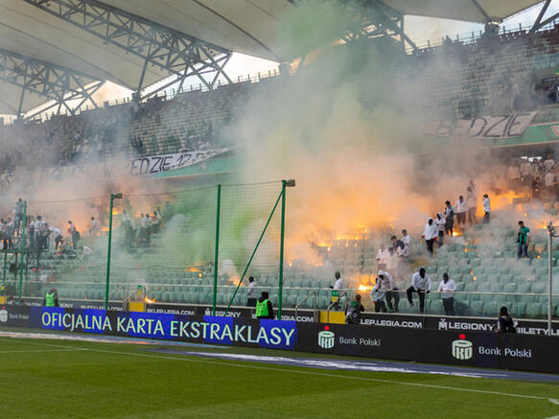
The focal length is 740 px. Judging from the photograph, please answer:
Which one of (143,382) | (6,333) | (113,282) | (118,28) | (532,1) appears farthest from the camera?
(118,28)

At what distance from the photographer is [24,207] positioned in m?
24.0

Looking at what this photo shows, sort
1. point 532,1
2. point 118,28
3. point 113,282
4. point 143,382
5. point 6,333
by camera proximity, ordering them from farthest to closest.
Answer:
1. point 118,28
2. point 532,1
3. point 113,282
4. point 6,333
5. point 143,382

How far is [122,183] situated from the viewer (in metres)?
33.4

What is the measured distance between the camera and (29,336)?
1779 cm

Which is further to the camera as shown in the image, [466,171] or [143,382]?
[466,171]

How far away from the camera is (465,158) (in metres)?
25.2

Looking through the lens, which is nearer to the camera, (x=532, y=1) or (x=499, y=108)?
(x=499, y=108)

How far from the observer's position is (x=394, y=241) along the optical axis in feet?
70.7

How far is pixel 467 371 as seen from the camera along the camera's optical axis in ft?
40.1

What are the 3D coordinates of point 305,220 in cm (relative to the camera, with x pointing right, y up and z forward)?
(92, -37, 2632)

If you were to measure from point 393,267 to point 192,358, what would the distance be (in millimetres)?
9363

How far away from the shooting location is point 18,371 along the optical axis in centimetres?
1026

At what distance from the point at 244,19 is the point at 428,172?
486 inches

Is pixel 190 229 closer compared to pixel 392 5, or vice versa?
pixel 190 229

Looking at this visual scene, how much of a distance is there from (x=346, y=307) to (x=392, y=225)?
6986 millimetres

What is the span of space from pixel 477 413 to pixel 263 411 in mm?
2272

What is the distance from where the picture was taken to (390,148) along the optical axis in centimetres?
2619

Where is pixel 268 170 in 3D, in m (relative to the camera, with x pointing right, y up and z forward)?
(-0.40, 1.49, 27.98)

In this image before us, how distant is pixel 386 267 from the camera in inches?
834

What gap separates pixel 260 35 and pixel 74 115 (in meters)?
13.7

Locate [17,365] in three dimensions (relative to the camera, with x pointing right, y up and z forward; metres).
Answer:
(-3.89, -2.33, 10.98)

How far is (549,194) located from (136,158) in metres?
18.0
